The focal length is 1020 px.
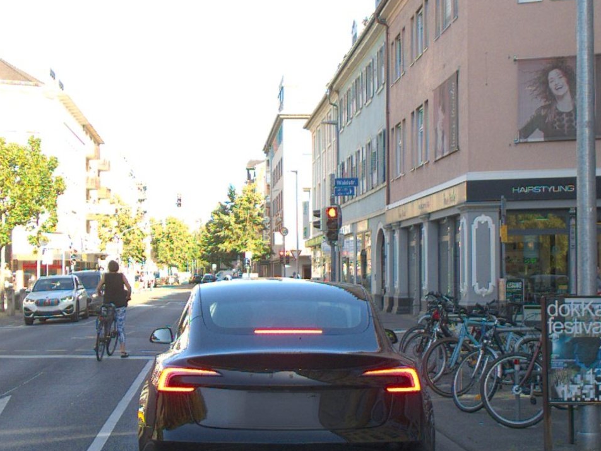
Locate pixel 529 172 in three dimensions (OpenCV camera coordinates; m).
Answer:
(6.03, -1.31, 27.24)

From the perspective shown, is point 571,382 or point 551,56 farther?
point 551,56

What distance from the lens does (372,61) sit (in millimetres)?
44015

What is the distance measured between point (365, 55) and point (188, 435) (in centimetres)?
4161

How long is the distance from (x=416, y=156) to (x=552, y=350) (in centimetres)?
2660

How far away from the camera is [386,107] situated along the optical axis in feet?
133

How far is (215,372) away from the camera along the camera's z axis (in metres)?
5.86

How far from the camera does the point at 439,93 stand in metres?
31.3

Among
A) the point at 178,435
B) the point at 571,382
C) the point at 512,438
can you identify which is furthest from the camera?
the point at 512,438

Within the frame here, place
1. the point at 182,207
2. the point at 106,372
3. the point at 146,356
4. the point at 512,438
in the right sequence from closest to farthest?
the point at 512,438 < the point at 106,372 < the point at 146,356 < the point at 182,207

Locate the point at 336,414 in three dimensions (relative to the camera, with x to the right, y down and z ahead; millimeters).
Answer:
(202, 1011, 5703)

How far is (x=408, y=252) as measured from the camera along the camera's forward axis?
123 ft

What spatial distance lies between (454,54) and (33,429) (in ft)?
71.8

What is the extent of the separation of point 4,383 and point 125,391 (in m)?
2.42

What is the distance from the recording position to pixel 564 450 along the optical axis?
8.66 m

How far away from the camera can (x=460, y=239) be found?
28.2 meters

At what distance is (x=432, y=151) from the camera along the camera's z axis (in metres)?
32.2

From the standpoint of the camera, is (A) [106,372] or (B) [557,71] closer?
(A) [106,372]

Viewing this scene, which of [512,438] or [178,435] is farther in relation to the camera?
[512,438]

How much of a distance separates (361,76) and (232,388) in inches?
1656

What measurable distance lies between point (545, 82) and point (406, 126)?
960cm

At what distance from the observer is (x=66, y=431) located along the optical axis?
976 cm

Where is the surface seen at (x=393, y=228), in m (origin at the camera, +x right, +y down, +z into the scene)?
(3.55, 0.13, 39.33)
